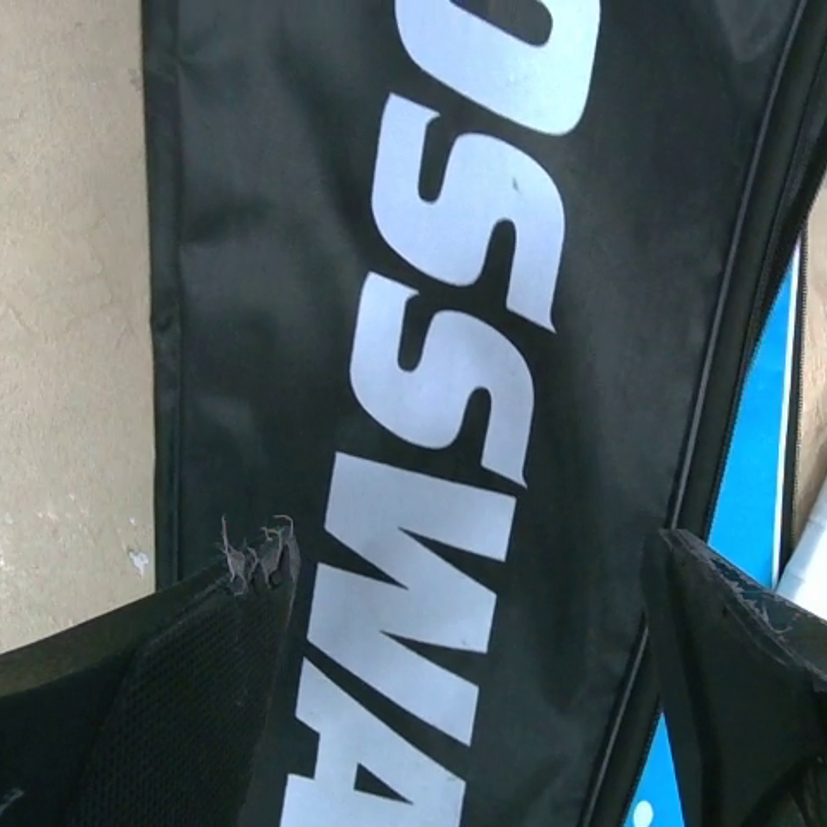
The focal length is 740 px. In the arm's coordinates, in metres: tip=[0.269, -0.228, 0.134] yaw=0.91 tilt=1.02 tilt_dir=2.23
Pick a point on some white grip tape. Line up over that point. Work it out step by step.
White grip tape: at (815, 584)
Where the gripper would land: (368, 537)
Offset right in the image ≈ 0.176 m
Offset up in the image ≈ -0.020 m
Image right, in the arm's axes = (cos(yaw), sin(yaw)) = (cos(0.91), sin(0.91)) = (0.614, 0.790)
Image up, in the arm's axes = (-sin(yaw), cos(yaw)) = (-0.790, 0.614)
Move = offset right · image right + offset up · image up = 0.176 · (0.614, 0.790) + (-0.020) · (-0.790, 0.614) = (0.124, 0.127) m
Target = tip + move = (0.269, -0.228) + (0.124, 0.127) = (0.393, -0.101) m
Distance to move = √(0.124² + 0.127²) = 0.177 m
Lined up to begin with (within 0.02 m)? 0.177 ≥ 0.02, so no
